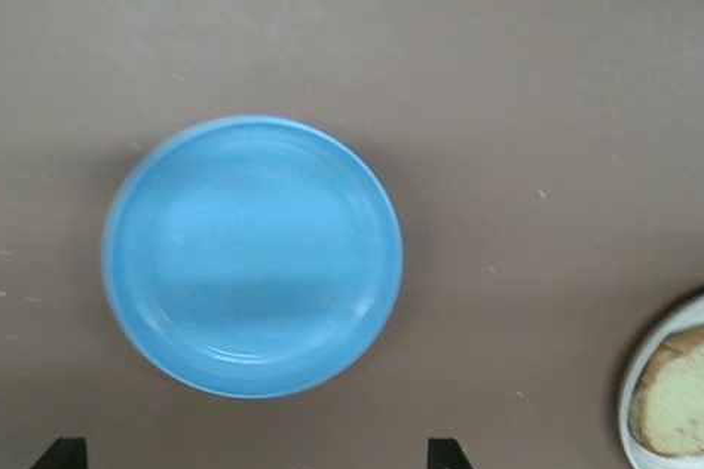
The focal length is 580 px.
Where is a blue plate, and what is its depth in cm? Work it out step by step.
Location: (253, 251)
Endpoints: (103, 256), (401, 256)
Size in the image = 401 - 103 = 298 px
Actual size ≈ 20.3 cm
Distance = focal length · actual size / size in the image = 580 · 20.3 / 298 = 39.5 cm
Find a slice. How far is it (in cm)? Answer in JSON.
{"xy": [698, 402], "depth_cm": 46.2}
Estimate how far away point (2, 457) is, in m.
0.43
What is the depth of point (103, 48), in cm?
36.9
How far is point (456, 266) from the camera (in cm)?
43.4
